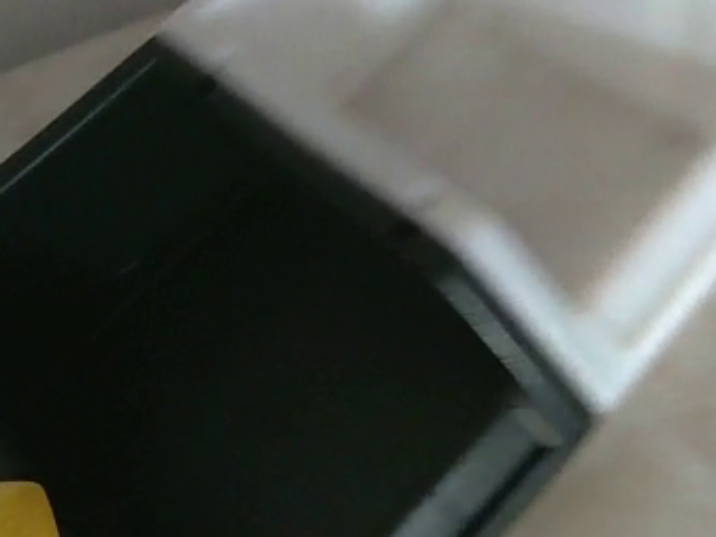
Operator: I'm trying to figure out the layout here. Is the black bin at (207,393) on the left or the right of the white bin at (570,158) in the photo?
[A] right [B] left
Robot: [B]
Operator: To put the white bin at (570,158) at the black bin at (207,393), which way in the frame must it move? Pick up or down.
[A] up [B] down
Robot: [B]
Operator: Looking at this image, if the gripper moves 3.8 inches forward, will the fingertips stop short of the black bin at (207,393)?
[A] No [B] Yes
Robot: [B]
